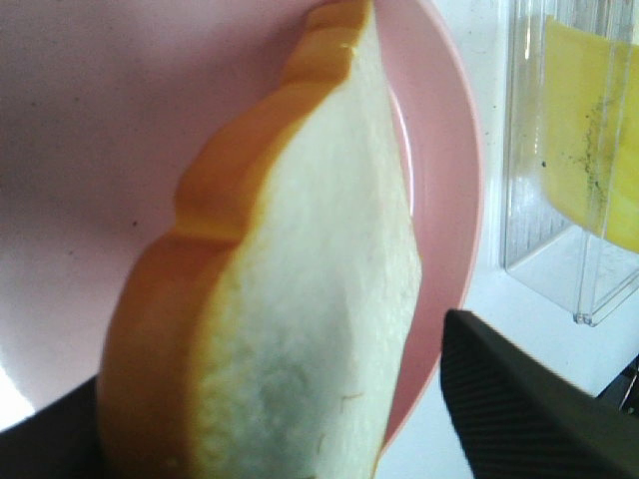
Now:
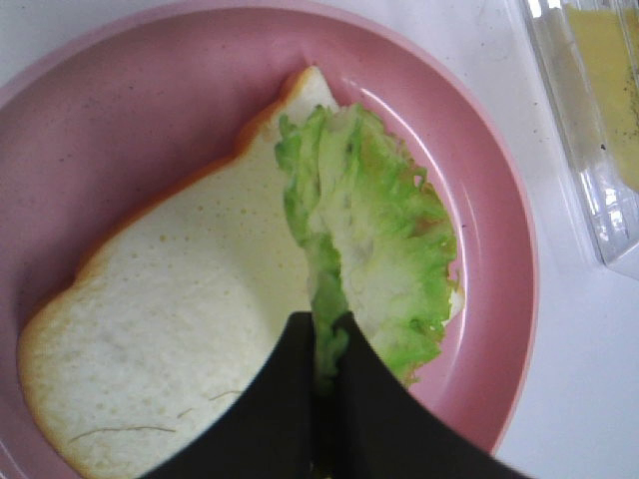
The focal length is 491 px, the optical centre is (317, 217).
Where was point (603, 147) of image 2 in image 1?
[544, 164]
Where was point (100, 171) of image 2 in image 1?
[30, 63]
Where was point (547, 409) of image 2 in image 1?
[426, 393]
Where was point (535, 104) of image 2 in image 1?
[494, 107]
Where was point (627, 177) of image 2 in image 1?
[555, 196]
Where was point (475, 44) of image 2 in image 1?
[464, 30]
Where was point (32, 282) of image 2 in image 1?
out of view
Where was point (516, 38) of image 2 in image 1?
[498, 35]
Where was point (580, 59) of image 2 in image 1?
[546, 74]
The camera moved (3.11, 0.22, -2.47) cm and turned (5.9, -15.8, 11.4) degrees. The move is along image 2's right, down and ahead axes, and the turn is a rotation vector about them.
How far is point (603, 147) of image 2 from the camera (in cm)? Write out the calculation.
Same point in image 1: (544, 164)
Lens distortion: small
With the camera's turn undone = (544, 164) rotated by (-5.9, 15.8, -11.4) degrees = (719, 143)
Shift in x = 719 - 603 = 116 px
Pixels from centre = 719 - 317 = 402 px
Depth = (focal length * move right - pixels from centre * move ahead) / shift = (491 * 3.11 - 402 * (-2.47)) / 116 = (1527.01 - (-992.94)) / 116 = 2519.95 / 116 = 21.7 cm
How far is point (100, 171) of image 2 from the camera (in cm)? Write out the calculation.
Same point in image 1: (30, 63)
Lens distortion: small
With the camera's turn undone = (30, 63) rotated by (-5.9, 15.8, -11.4) degrees = (177, 170)
Shift in x = 177 - 100 = 77 px
Pixels from centre = 177 - 317 = -140 px
Depth = (focal length * move right - pixels from centre * move ahead) / shift = (491 * 3.11 - (-140) * (-2.47)) / 77 = (1527.01 - 345.8) / 77 = 1181.21 / 77 = 15.3 cm
